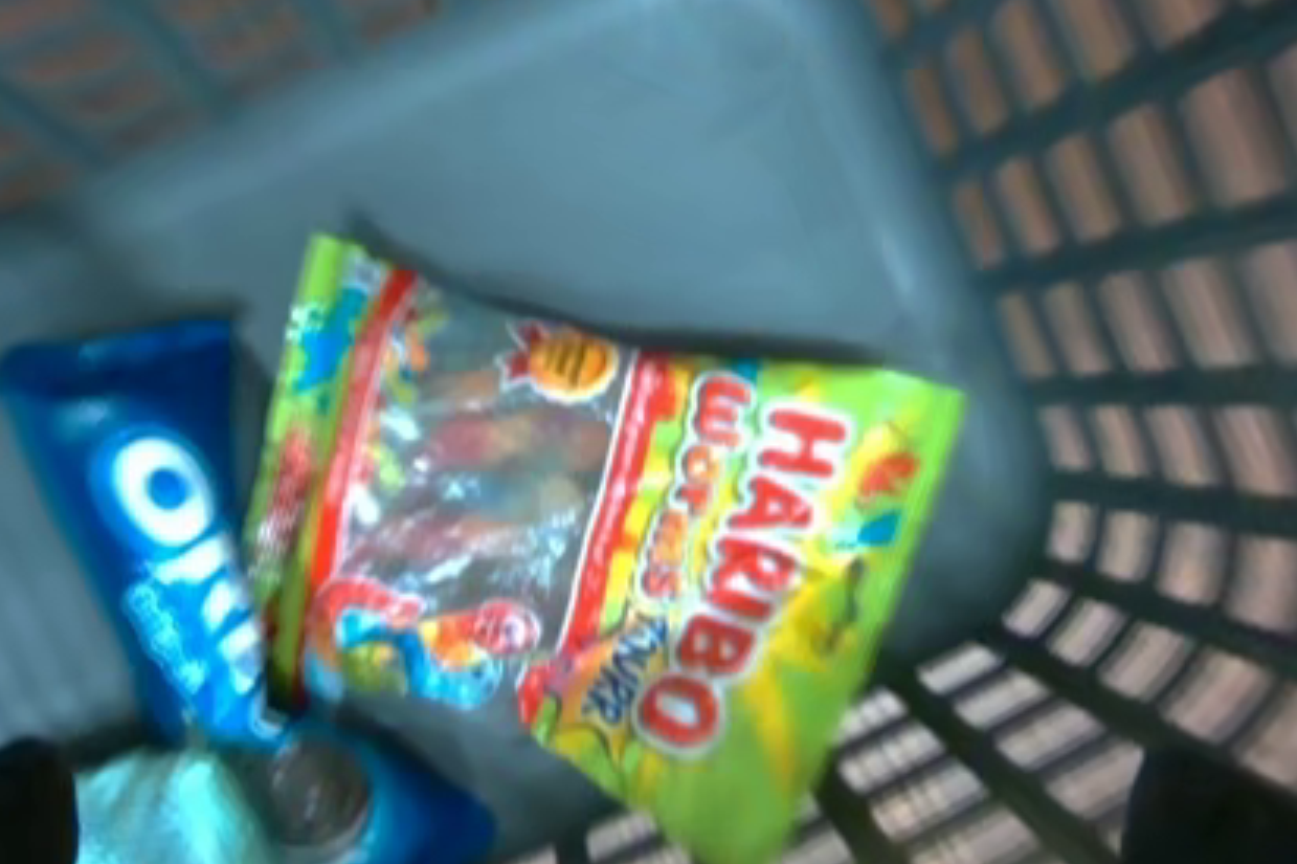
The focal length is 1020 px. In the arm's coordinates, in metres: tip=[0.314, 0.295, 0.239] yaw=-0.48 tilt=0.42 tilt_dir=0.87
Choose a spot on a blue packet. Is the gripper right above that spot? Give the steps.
Blue packet: at (117, 400)
Spot straight below the gripper: (514, 528)
Gap right in the picture ≈ -0.105 m
Gap up in the picture ≈ 0.035 m
Picture right, in the arm's axes = (cos(yaw), sin(yaw)) = (cos(-0.48), sin(-0.48)) = (0.887, -0.462)
Picture up, in the arm's axes = (-sin(yaw), cos(yaw)) = (0.462, 0.887)
Move = gap right * picture right + gap up * picture up = -0.105 * (0.887, -0.462) + 0.035 * (0.462, 0.887) = (-0.077, 0.080) m
New position = tip + move = (0.314, 0.295) + (-0.077, 0.080) = (0.237, 0.375) m
Length of the move = sqrt((-0.077)^2 + 0.080^2) = 0.111 m
Lined up (within 0.02 m)? 0.111 >= 0.02, so no
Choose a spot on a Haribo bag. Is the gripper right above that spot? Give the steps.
Haribo bag: at (585, 529)
Spot straight below the gripper: (514, 528)
Gap right in the picture ≈ 0.019 m
Gap up in the picture ≈ 0.000 m
Picture right, in the arm's axes = (cos(yaw), sin(yaw)) = (cos(-0.48), sin(-0.48)) = (0.887, -0.462)
Picture up, in the arm's axes = (-sin(yaw), cos(yaw)) = (0.462, 0.887)
Move = gap right * picture right + gap up * picture up = 0.019 * (0.887, -0.462) + 0.000 * (0.462, 0.887) = (0.017, -0.009) m
New position = tip + move = (0.314, 0.295) + (0.017, -0.009) = (0.331, 0.286) m
Length of the move = sqrt(0.017^2 + (-0.009)^2) = 0.019 m
Lined up (within 0.02 m)? 0.019 < 0.02, so yes
